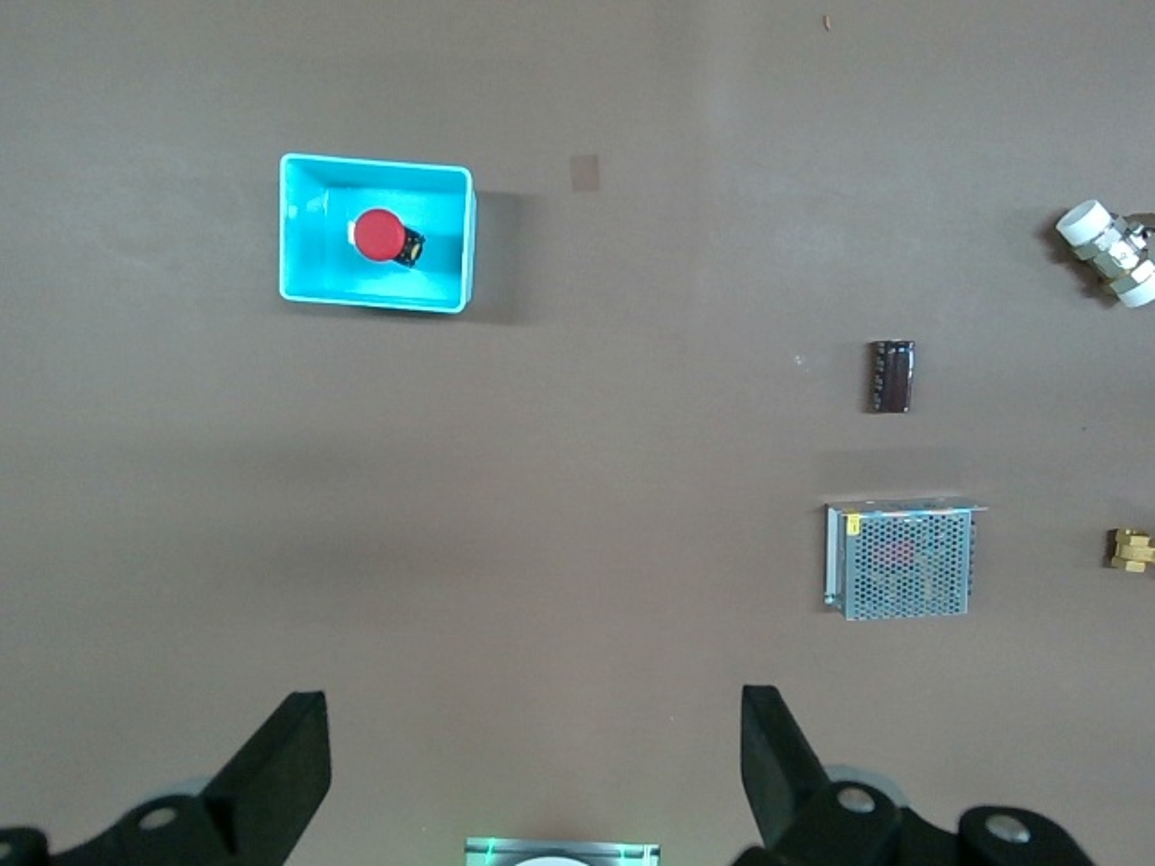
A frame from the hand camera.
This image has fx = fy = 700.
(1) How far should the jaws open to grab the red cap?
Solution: 0.038 metres
